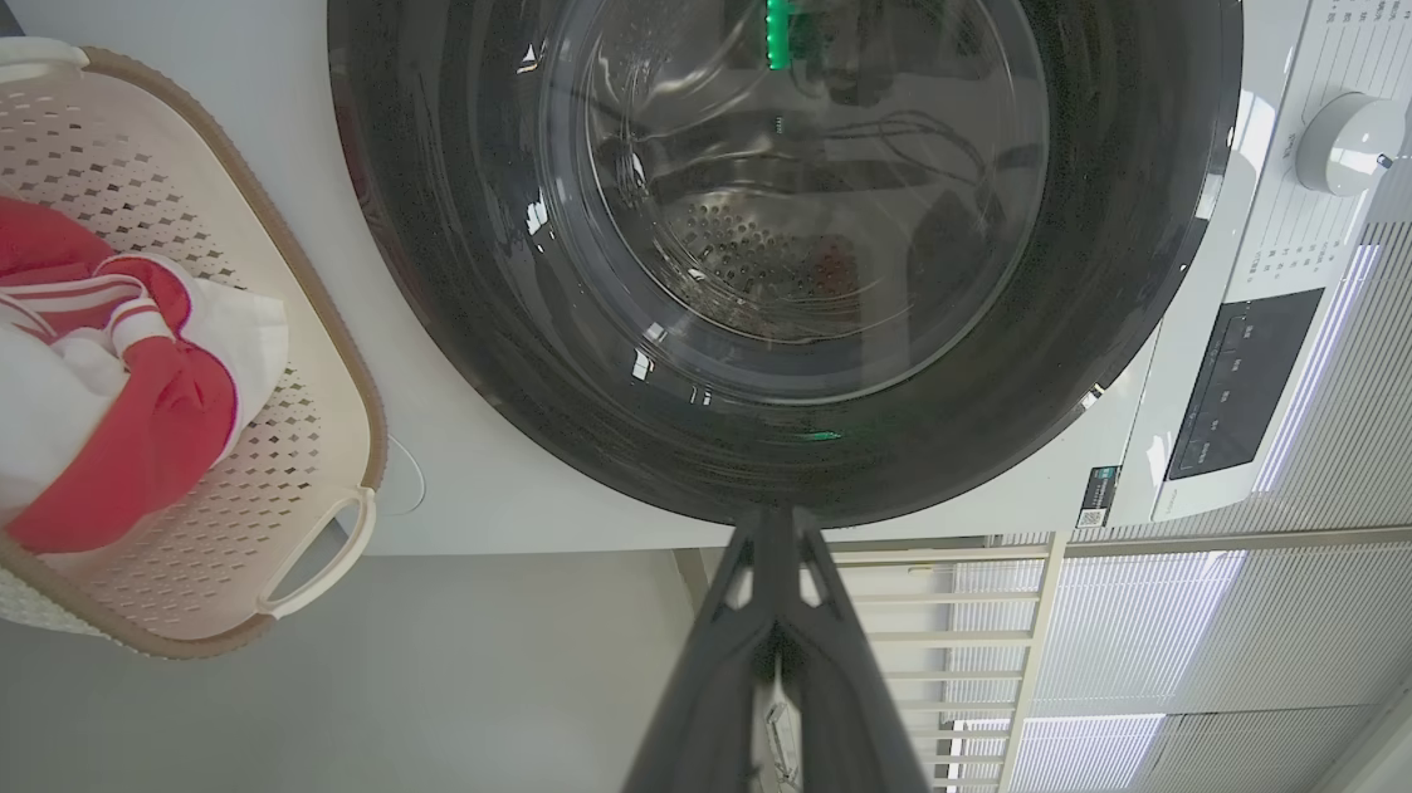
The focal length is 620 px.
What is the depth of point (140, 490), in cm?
29.0
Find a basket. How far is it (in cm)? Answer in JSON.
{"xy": [331, 356], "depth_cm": 43.8}
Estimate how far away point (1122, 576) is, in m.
1.940
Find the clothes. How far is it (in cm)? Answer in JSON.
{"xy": [130, 444], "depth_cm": 27.9}
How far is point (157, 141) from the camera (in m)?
0.333
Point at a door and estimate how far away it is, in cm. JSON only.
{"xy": [1123, 233], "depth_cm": 35.2}
